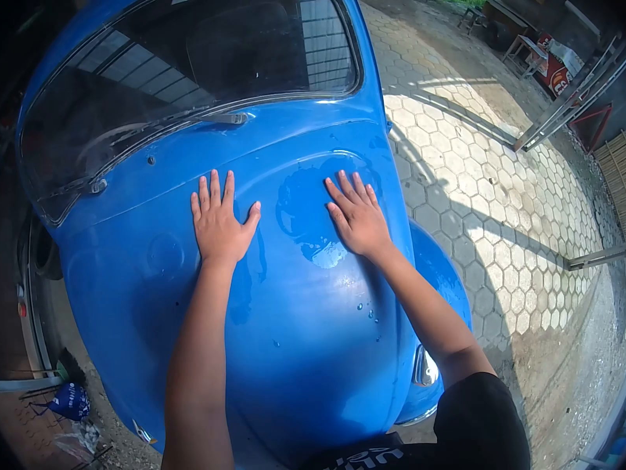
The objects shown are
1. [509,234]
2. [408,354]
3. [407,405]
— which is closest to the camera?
[408,354]

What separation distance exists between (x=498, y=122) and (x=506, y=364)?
7.475ft

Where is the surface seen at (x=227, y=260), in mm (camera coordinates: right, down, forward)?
(-145, 42, 389)

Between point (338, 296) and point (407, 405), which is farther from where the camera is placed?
point (407, 405)

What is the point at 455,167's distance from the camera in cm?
157.9

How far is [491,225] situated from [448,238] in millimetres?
488

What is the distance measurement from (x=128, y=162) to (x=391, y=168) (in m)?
0.65

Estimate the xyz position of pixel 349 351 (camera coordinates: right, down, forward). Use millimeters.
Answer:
(76, 243, 456)

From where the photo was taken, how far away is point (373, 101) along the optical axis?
0.55 metres

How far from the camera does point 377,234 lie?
449 mm

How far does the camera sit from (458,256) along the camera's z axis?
1.40 metres

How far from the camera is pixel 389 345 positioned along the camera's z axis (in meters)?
0.48

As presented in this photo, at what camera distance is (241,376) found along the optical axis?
40.8 centimetres

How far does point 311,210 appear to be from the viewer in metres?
0.47

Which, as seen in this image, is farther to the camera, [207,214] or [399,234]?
[399,234]

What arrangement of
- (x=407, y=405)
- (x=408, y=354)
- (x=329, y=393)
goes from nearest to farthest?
(x=329, y=393) < (x=408, y=354) < (x=407, y=405)

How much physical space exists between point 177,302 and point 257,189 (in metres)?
0.28

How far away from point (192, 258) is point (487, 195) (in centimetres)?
199.9

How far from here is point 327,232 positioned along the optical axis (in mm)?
471

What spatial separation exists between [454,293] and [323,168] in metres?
0.55

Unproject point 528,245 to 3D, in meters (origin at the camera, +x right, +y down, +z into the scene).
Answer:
(1.869, 0.065, 1.455)

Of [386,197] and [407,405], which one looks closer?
[386,197]

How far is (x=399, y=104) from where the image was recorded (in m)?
1.67
